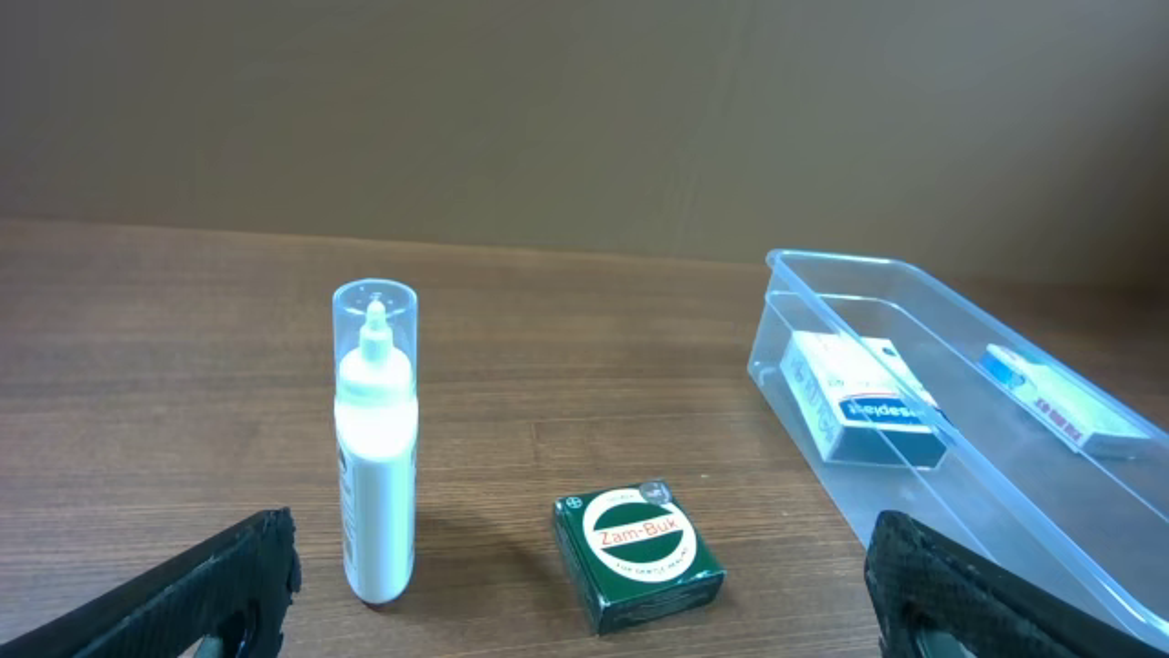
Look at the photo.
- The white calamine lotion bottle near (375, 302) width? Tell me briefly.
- Width-wise, the white calamine lotion bottle near (375, 302) comes in at 1.1 inches.
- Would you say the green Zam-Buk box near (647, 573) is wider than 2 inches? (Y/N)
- Y.
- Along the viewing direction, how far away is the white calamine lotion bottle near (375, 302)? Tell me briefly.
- The white calamine lotion bottle near (375, 302) has a depth from the camera of 8.1 inches.
